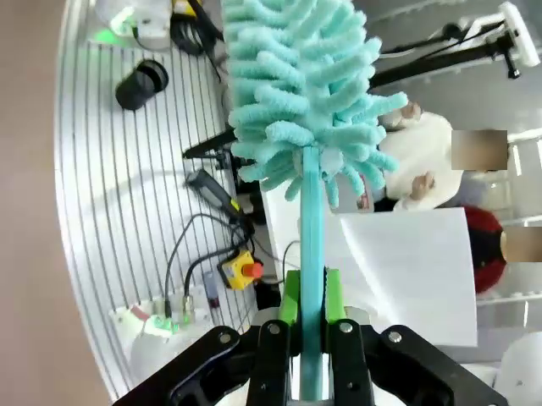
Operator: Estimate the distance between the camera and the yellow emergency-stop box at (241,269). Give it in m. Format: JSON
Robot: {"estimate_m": 0.748}
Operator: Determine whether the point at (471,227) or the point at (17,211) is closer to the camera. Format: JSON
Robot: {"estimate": "point at (17,211)"}
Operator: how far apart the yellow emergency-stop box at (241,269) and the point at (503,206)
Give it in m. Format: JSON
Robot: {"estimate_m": 2.334}
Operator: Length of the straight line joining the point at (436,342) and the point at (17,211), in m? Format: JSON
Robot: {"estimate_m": 1.078}
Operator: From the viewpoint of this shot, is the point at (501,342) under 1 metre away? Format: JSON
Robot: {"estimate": false}
